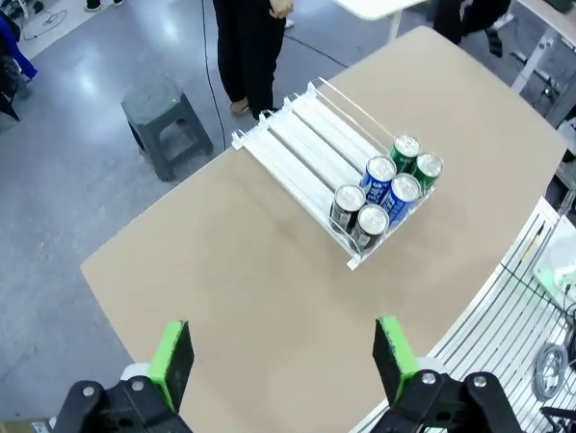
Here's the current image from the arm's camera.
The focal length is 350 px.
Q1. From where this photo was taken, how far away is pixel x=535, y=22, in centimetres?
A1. 245.7 centimetres

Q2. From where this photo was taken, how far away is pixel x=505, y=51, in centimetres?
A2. 222.6 centimetres

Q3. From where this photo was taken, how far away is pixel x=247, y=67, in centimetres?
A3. 140.0 centimetres

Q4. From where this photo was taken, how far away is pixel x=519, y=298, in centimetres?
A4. 74.7 centimetres

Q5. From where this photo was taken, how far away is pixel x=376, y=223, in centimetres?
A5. 55.4 centimetres

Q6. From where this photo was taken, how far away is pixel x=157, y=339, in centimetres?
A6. 59.9 centimetres

